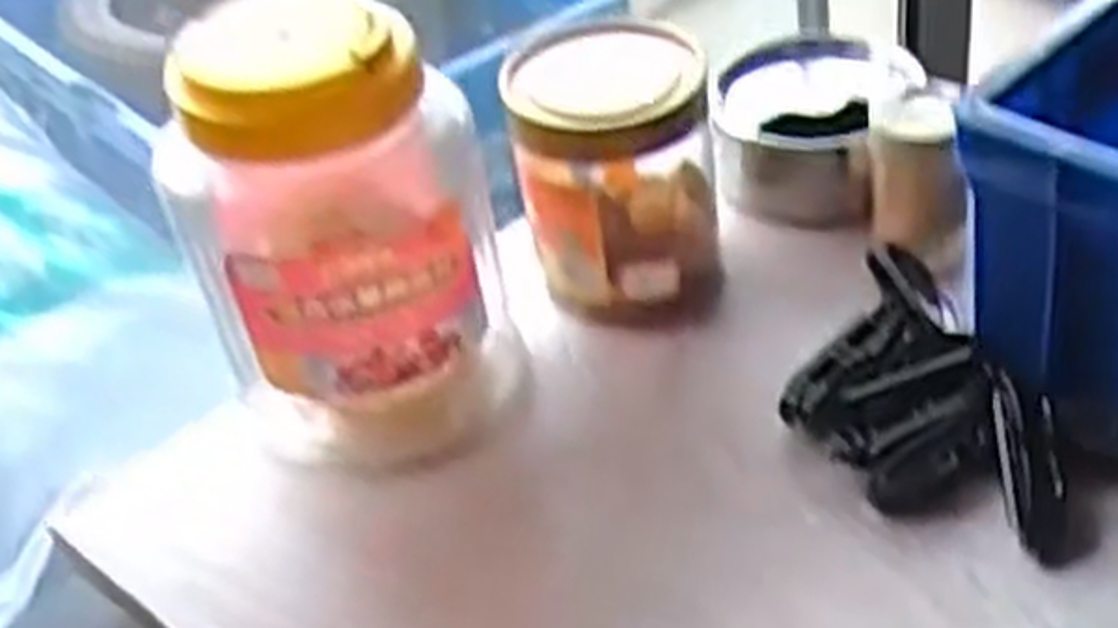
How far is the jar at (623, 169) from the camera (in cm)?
63.0
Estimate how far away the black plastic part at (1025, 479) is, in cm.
55.0
